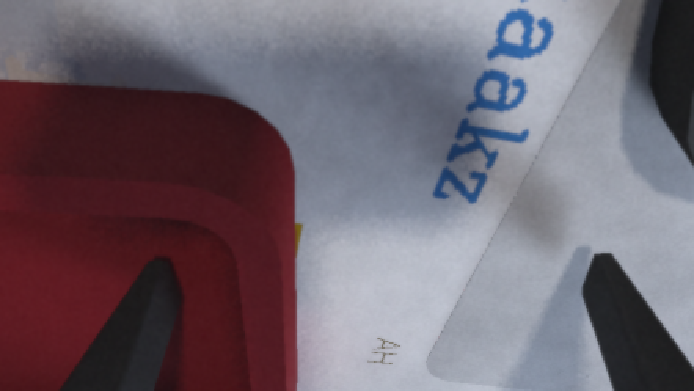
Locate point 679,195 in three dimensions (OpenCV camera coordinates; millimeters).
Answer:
(70, 0, 118)

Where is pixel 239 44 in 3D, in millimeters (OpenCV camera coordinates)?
(-18, -25, 99)

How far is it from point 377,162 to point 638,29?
0.05 meters

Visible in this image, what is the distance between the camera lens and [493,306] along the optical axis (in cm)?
14.5

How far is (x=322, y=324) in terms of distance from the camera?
0.496 feet

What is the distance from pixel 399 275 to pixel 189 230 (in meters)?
0.05

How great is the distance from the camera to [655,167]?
0.11m

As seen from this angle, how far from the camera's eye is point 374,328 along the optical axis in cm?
15.2

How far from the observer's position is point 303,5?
0.09 metres

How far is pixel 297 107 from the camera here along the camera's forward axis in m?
0.11

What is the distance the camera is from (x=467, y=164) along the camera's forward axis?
0.12m

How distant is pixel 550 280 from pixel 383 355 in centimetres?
5.0

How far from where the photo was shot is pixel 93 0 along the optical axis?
0.311 feet
